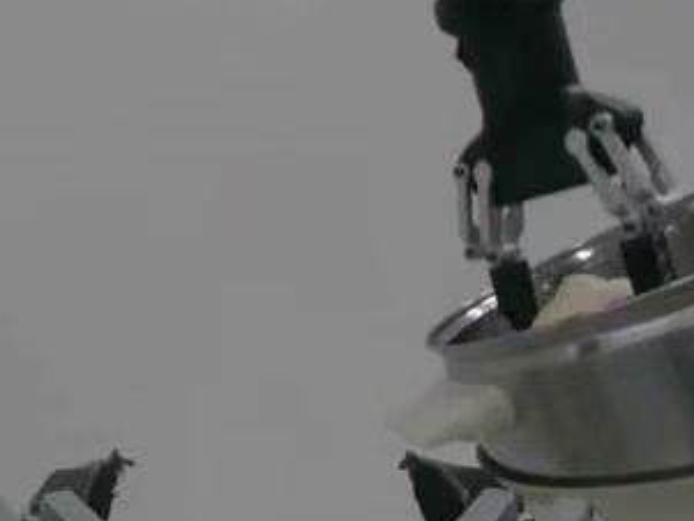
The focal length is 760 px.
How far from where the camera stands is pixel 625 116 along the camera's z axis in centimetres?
35.1

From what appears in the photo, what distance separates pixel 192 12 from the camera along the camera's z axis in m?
0.669

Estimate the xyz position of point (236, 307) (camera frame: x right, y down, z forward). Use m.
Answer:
(-0.099, 0.042, 0.664)

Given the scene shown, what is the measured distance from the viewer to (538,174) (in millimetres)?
376

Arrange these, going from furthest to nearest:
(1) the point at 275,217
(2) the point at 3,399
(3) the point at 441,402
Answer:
(1) the point at 275,217
(2) the point at 3,399
(3) the point at 441,402

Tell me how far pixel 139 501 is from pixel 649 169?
0.471m

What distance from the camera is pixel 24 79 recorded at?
1.983 ft

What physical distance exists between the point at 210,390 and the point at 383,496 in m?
0.192

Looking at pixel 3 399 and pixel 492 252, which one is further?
pixel 3 399

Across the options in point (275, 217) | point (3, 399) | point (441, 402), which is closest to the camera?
point (441, 402)

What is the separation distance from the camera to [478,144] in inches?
15.63

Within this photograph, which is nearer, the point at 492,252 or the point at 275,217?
the point at 492,252

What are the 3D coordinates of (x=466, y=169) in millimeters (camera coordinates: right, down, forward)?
(59, -46, 402)

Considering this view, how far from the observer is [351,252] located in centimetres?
71.4

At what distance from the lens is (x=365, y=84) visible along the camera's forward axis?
0.736 m

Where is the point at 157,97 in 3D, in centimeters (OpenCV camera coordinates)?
(-16.5, -14.1, 65.0)

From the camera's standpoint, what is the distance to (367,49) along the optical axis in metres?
0.739

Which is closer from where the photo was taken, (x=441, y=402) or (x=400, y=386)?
(x=441, y=402)

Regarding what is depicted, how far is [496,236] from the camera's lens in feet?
1.297

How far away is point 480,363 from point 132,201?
389 millimetres

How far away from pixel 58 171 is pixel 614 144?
1.443 feet

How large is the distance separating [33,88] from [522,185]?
42.5 cm

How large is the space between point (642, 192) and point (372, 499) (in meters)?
0.445
